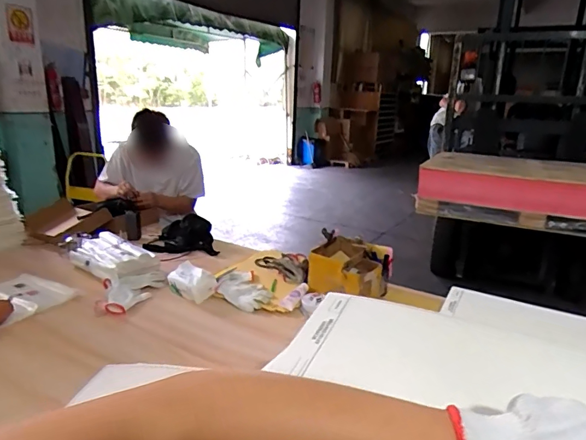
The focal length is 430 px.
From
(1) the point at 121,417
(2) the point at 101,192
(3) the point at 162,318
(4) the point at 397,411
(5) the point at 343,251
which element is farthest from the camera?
(2) the point at 101,192

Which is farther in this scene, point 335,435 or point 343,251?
point 343,251

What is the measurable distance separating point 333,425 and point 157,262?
1.379 m

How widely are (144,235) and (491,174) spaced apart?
177.3 centimetres

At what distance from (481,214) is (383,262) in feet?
3.959

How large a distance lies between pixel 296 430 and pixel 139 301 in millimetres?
1205

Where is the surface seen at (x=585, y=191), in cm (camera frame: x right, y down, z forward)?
(143.9, -13.8, 212.8)

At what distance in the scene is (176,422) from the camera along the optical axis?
11.25 inches

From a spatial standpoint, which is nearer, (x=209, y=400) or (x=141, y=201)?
(x=209, y=400)

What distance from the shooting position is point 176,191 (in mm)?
2379

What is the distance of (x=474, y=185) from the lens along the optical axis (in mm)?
2311

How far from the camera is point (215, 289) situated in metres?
1.424

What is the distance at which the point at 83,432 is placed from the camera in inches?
10.52

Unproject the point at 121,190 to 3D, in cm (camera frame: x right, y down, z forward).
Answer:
(-84.5, -14.4, 213.4)

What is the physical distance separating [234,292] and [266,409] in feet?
3.807

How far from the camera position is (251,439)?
29.0 centimetres

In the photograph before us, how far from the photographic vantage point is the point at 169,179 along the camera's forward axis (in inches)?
93.78

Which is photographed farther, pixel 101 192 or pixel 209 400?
pixel 101 192

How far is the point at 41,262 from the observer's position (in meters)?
1.669

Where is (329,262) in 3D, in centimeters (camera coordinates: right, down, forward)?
(11.7, 13.9, 139.9)

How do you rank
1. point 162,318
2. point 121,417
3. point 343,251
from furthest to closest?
point 343,251 > point 162,318 > point 121,417

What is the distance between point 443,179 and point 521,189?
1.271 ft

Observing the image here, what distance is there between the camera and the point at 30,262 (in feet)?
5.519
